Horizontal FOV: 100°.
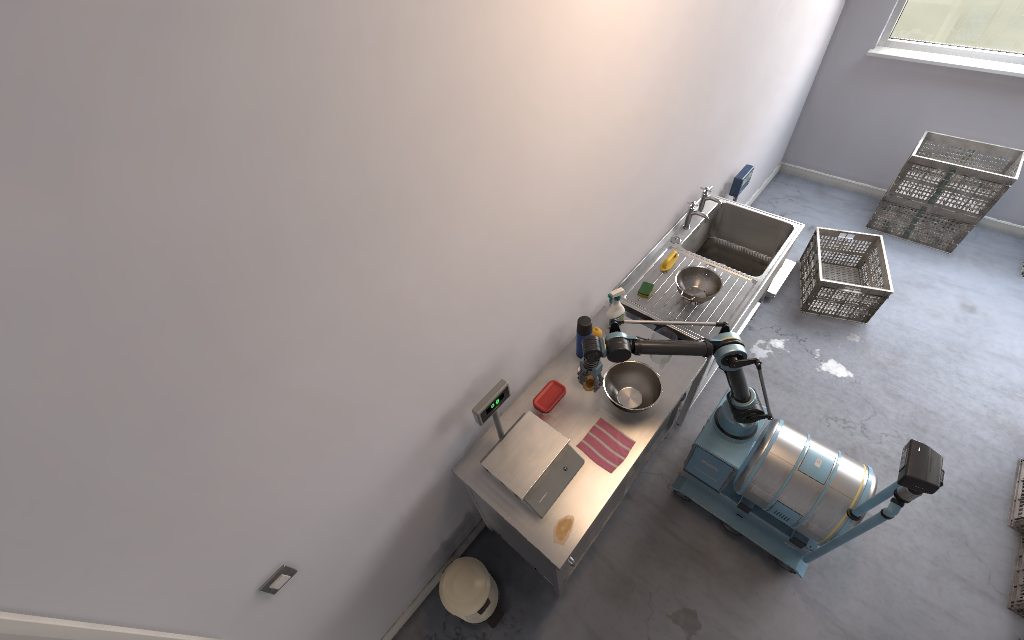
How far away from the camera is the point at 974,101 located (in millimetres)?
3300

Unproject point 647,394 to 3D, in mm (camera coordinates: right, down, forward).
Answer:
(632, 347, 2023)

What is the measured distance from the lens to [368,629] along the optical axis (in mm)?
2039

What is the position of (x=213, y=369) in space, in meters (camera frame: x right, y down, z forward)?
(-0.602, 0.100, 0.875)

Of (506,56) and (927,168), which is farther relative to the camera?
(927,168)

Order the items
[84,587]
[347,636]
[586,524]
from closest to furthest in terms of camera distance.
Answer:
[84,587], [586,524], [347,636]

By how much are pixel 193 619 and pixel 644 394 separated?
1770 mm

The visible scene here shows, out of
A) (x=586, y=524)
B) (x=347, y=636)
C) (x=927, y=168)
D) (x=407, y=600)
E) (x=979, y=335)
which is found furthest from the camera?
(x=927, y=168)

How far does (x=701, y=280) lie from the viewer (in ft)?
7.911

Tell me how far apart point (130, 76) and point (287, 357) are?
22.89 inches

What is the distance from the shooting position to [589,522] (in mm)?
1717

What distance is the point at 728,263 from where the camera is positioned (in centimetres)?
292.2

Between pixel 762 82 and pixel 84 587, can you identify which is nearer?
pixel 84 587

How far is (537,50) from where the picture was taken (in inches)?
45.14

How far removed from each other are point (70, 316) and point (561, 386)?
168.6 centimetres

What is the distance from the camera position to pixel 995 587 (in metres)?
2.165

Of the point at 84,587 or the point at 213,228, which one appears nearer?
the point at 213,228

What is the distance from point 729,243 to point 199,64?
312.2 centimetres

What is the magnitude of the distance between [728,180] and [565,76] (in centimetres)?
245.8

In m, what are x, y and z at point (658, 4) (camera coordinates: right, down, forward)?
(0.498, -1.072, 1.475)

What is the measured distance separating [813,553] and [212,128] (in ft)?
8.768

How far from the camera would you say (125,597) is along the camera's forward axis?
37.95 inches

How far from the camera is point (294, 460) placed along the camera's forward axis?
1.164 meters
